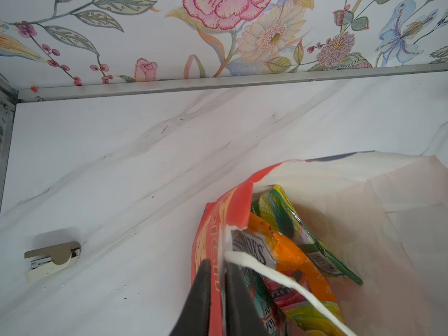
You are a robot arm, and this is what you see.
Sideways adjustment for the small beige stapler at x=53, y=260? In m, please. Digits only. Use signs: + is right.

-0.236

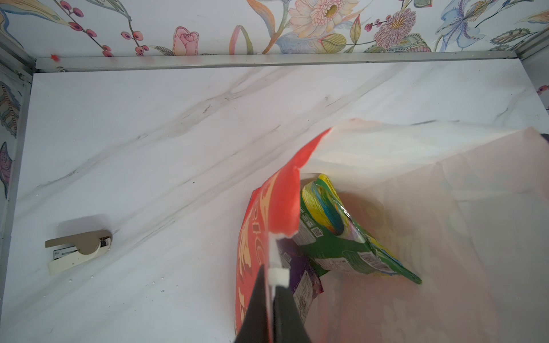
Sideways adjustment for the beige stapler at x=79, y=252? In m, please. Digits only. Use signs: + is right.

-0.244

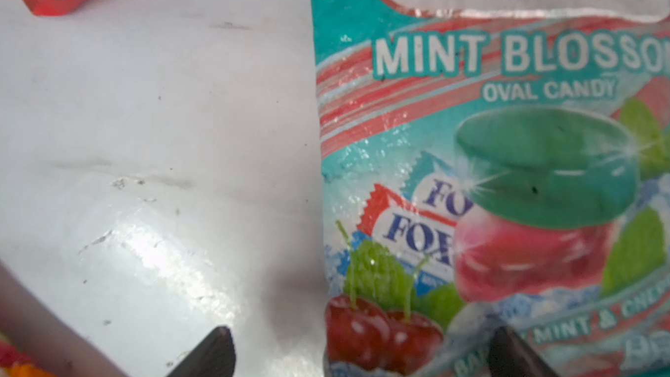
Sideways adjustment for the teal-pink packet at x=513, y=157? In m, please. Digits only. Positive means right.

+0.040

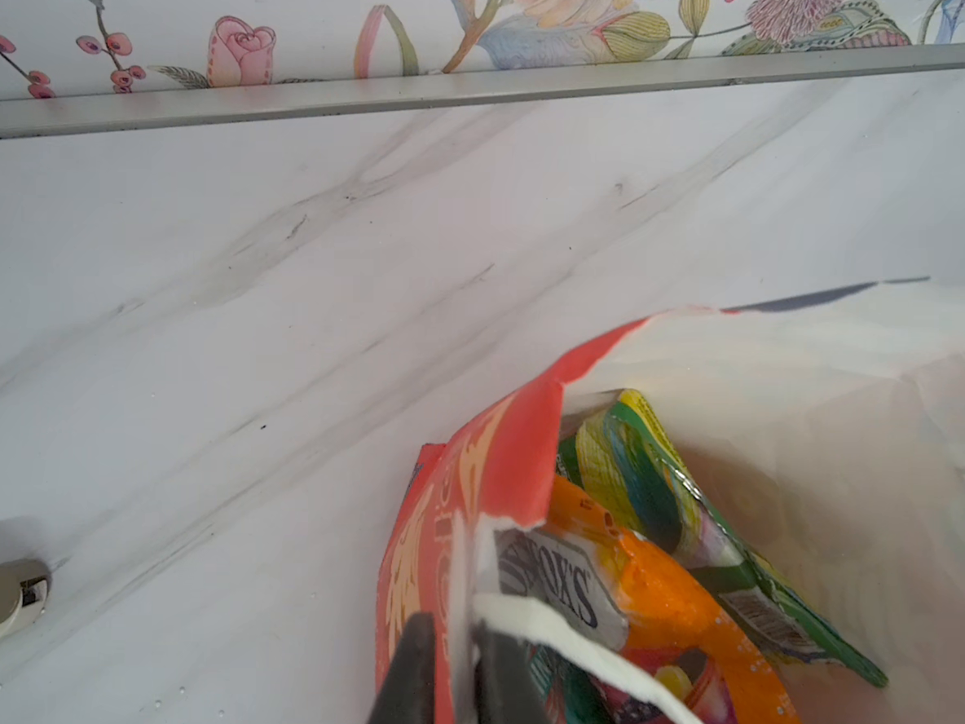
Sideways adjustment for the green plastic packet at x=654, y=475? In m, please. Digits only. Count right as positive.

+0.070

